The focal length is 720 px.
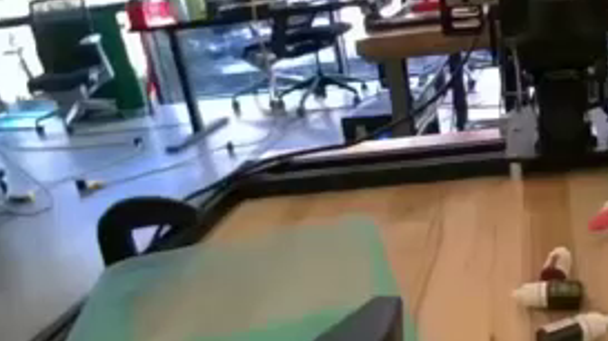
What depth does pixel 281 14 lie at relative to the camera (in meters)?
4.070

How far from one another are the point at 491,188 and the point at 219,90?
388.8 cm

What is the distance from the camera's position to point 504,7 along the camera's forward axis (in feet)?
1.783

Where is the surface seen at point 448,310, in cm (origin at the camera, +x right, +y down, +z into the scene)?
(10.0, 9.7, 48.9)

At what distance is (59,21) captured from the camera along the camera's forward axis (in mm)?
4832

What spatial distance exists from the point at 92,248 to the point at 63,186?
104.4 cm

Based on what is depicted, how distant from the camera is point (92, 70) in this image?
4.866 m

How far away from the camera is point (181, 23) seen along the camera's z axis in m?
4.222

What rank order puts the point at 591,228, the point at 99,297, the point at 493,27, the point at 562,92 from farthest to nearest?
the point at 562,92 > the point at 493,27 > the point at 591,228 > the point at 99,297

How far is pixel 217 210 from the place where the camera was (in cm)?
77.6

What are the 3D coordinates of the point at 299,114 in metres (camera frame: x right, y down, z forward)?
(-0.009, -0.323, 4.338)

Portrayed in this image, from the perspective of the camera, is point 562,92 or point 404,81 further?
point 404,81

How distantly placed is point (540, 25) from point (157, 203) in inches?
15.85

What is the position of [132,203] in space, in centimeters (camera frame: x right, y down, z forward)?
(-15.9, 3.3, 73.7)

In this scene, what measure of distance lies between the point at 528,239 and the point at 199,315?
10.29 inches

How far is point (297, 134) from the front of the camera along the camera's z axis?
3.987 metres

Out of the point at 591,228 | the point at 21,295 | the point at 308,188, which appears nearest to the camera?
the point at 591,228

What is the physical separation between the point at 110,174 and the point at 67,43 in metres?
1.207

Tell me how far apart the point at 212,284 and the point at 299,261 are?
6.2cm

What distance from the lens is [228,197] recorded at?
806 mm

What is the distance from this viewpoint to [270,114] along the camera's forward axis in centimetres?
447.7
